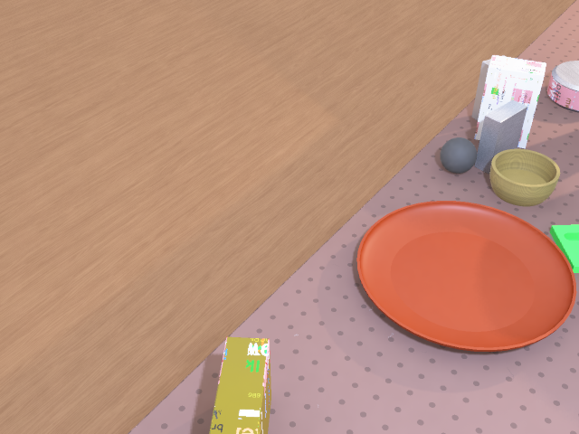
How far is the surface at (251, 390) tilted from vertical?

About 90 degrees

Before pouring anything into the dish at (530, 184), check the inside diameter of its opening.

About 63 millimetres

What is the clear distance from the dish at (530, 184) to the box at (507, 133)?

About 4 millimetres

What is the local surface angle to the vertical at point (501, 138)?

About 1 degree

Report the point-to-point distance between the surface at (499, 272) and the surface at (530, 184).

About 114 millimetres

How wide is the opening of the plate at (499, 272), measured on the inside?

About 189 millimetres

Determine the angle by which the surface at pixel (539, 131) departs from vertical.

About 90 degrees

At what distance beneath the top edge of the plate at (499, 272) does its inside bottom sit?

About 15 millimetres

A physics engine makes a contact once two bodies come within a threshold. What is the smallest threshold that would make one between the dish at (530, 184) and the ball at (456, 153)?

About 18 millimetres

